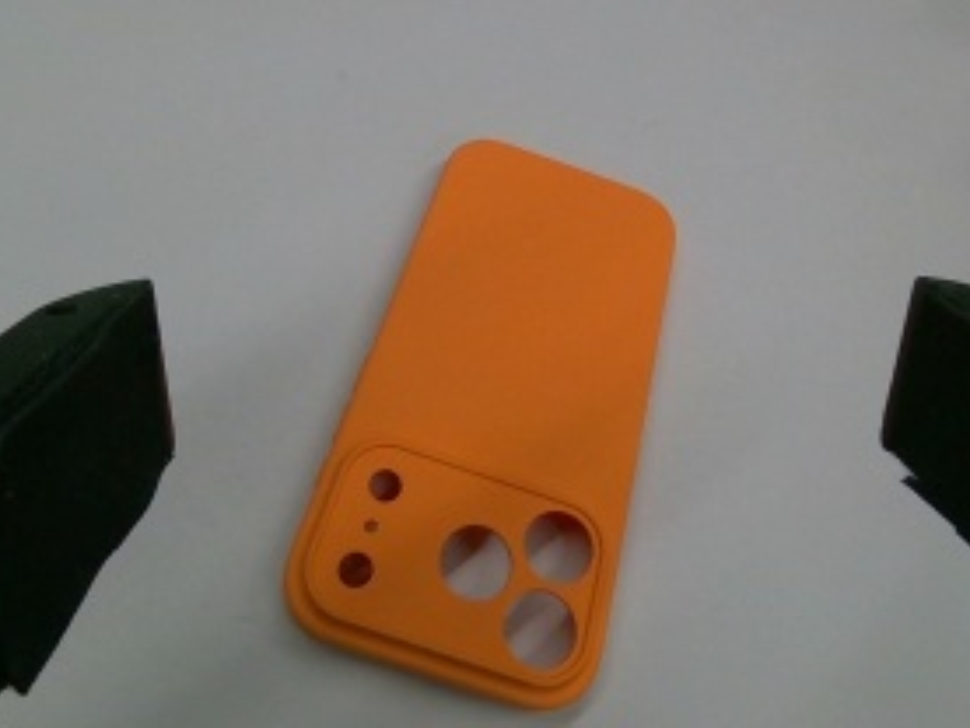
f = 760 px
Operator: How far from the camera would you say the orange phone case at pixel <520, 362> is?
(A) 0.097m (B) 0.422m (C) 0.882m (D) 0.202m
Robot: D
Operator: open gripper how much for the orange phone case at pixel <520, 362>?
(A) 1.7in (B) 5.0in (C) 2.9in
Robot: C
